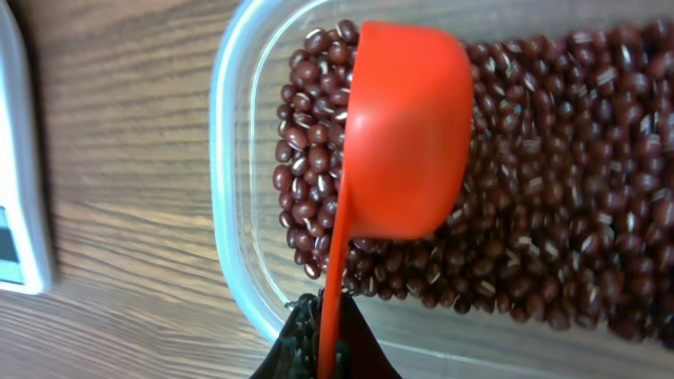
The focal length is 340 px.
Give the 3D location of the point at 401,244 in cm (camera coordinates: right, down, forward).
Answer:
(2.3, 2.0, 11.9)

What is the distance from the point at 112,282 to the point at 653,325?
0.866 feet

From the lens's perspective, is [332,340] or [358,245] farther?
[358,245]

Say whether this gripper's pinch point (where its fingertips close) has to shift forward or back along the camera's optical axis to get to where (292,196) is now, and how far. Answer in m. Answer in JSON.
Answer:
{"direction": "forward", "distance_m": 0.031}

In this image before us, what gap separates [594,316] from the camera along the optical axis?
100 millimetres

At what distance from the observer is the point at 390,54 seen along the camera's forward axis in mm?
94

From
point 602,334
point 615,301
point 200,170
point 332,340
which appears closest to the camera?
point 332,340

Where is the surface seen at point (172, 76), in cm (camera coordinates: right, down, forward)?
(-8.8, -6.1, 18.6)

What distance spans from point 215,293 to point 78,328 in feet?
0.395

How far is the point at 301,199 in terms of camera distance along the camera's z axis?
0.123 meters

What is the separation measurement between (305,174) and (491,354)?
11.8 centimetres

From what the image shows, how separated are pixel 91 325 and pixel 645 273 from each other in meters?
0.294

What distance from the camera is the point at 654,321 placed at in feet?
0.313

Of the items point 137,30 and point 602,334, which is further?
point 137,30

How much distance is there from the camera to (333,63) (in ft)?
0.388

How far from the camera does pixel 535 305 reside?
0.104m

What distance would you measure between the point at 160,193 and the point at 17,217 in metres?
0.094

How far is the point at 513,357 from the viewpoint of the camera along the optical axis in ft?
0.495

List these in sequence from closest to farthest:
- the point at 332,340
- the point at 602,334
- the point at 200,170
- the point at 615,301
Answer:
the point at 332,340, the point at 615,301, the point at 602,334, the point at 200,170

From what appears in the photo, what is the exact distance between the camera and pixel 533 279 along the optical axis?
0.350ft

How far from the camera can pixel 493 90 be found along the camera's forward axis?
0.379ft

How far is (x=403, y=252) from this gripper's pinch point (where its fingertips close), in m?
0.036

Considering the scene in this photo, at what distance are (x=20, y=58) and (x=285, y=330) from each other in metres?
0.245

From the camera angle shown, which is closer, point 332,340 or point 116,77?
point 332,340

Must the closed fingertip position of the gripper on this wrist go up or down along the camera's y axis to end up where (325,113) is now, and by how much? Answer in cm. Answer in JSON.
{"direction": "up", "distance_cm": 6.1}

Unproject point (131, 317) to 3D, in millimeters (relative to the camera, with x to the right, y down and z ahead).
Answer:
(-130, 83, 217)

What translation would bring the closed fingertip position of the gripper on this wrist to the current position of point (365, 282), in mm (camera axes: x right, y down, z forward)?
(11, -1, 26)
